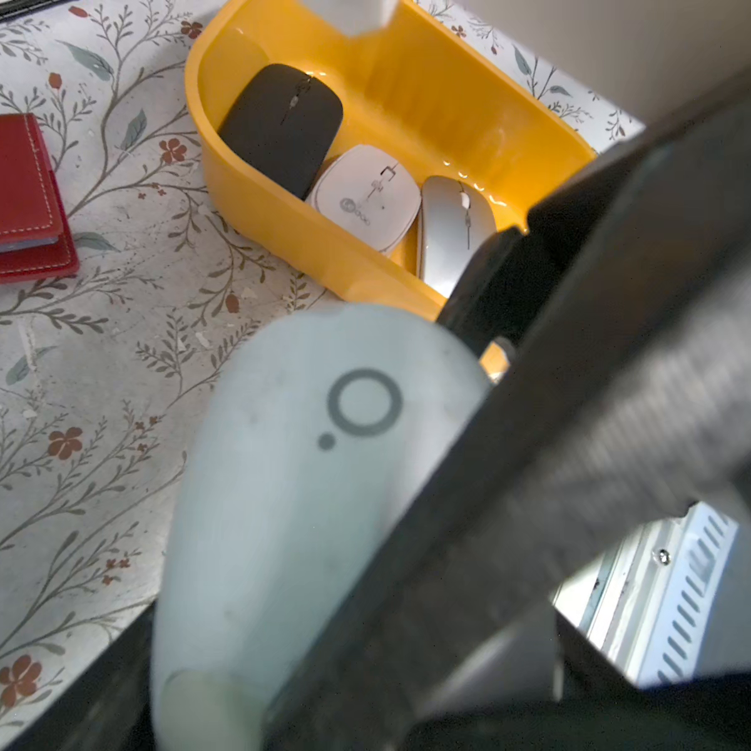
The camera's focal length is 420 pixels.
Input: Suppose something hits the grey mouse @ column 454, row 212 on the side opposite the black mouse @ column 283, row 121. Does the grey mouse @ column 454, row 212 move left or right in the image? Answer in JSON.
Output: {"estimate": "left"}
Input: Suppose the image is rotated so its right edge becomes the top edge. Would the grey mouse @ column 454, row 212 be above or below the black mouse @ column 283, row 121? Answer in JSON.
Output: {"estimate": "above"}
